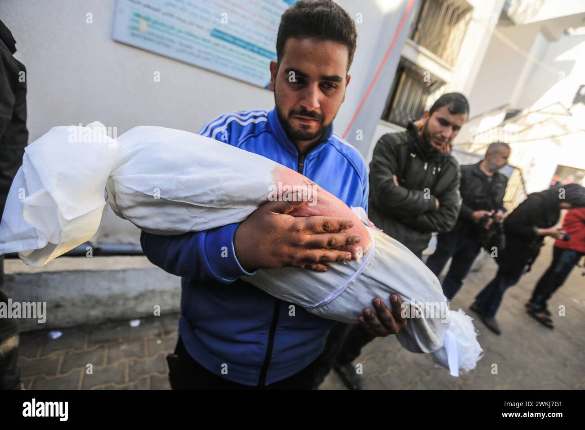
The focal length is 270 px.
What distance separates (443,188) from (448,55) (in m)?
3.95

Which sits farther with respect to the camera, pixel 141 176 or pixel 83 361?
pixel 83 361

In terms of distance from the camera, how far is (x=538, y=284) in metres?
4.16

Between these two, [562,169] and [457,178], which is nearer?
[562,169]

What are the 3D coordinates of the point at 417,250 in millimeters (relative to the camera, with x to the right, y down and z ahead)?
(1141, 327, 2434)

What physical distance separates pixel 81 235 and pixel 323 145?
99cm

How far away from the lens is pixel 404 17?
11.4 feet

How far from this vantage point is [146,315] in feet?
8.84

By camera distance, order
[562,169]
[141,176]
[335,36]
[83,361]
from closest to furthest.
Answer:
1. [141,176]
2. [335,36]
3. [562,169]
4. [83,361]

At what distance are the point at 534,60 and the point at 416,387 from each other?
3.39m

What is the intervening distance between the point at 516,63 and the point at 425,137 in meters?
7.94

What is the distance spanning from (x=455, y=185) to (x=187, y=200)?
2434 millimetres

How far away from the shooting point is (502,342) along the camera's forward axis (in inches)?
140

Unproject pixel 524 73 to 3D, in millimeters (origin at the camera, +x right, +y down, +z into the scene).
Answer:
(5033, -3061, 5777)

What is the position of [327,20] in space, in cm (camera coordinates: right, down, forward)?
(14, -77, 106)

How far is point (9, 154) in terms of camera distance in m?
1.35

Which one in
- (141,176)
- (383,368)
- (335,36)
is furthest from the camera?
(383,368)

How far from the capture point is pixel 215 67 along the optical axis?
243 cm

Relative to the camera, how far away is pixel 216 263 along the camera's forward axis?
0.88 m

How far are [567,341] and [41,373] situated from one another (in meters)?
5.87

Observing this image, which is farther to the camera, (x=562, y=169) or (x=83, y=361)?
(x=83, y=361)

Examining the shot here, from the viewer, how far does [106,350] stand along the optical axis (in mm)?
2281

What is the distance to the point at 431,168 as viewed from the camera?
2.33 meters
